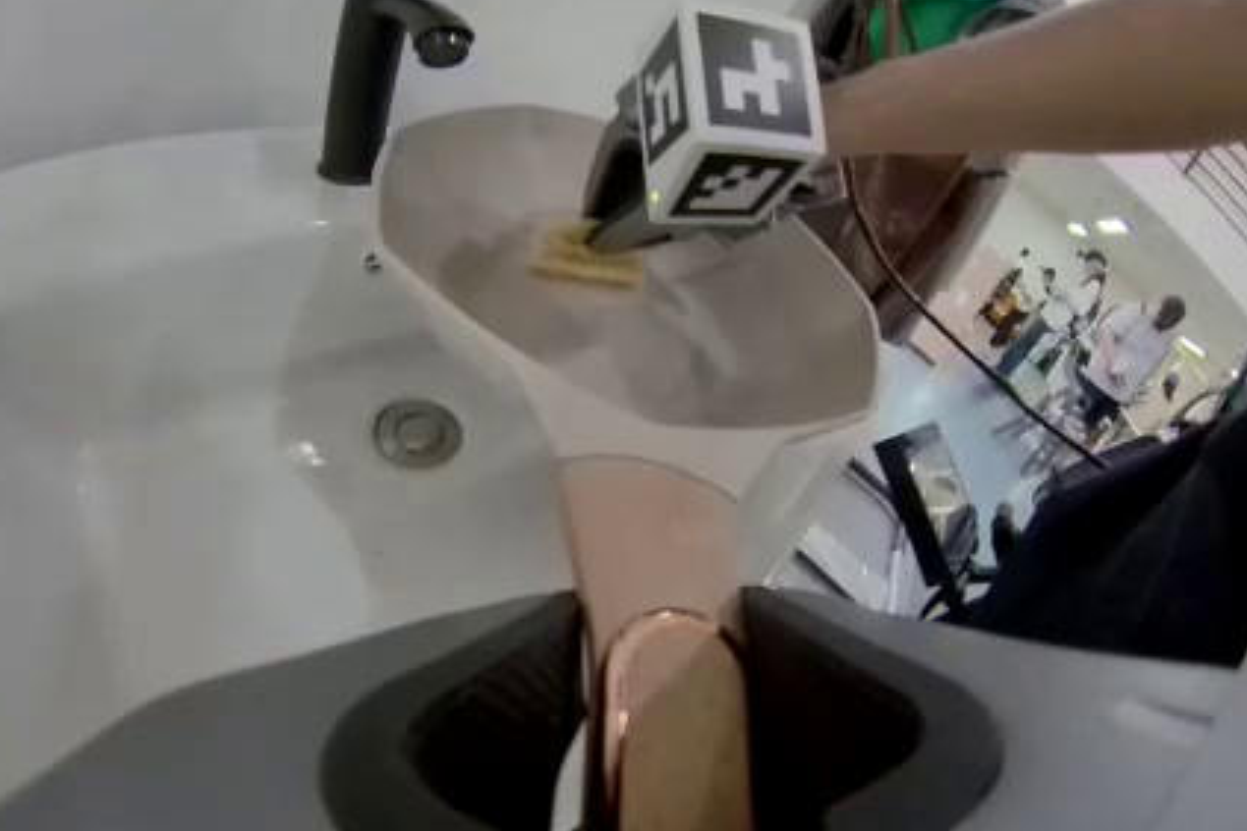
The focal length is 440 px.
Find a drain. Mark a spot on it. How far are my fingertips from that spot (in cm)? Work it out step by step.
Where the fingertips would meet: pixel (676, 585), depth ≈ 11.0 cm
Drain: pixel (414, 428), depth ≈ 28.6 cm
Ahead = object depth − fingertip depth = 28.6 − 11.0 = 17.6 cm
Right of the fingertips ≈ -16.8 cm
Down from the fingertips ≈ -2.0 cm
Straight-line distance = √(ahead² + right² + down²) = √(17.6² + (-16.8)² + (-2.0)²) = 24.4 cm
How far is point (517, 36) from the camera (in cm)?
33.9
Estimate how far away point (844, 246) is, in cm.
52.1
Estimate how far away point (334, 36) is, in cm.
23.6
